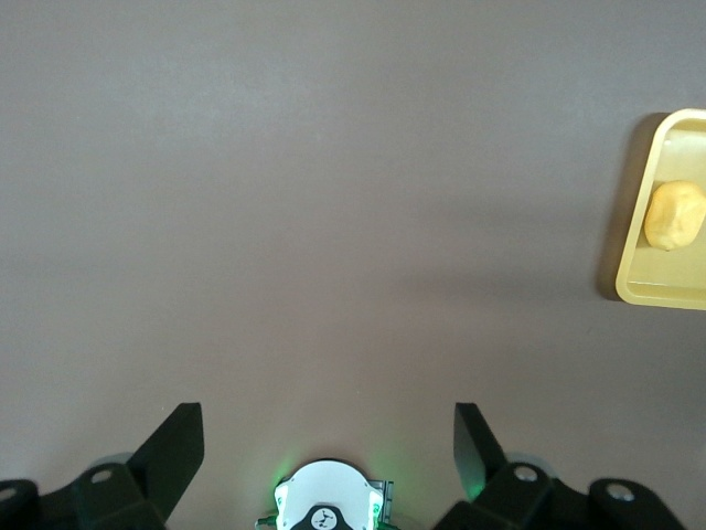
What's the length of the vector from the point at column 256, row 97 to the point at column 658, row 384? Use meters. Number only. 0.732
camera to the point at column 415, row 247 distance pls
Use meters. Number only. 0.618
Estimate how far from the lens the point at column 256, row 97 is. Use meters. Number only. 0.575
Say how far the point at column 415, row 247 is from the point at column 530, row 50. Use meters. Number only. 0.295
The point at column 658, row 384 or the point at column 179, row 510, which one's closer? point at column 658, row 384
Judging from the image, how far is the point at column 273, row 210 from the point at column 479, row 182? Use meters. Number only. 0.293
Estimate the distance between the camera and the point at column 479, row 182. Use meters. Number only. 0.591
Depth of the point at column 530, row 50 from the viewer? Use meters. Number only. 0.545
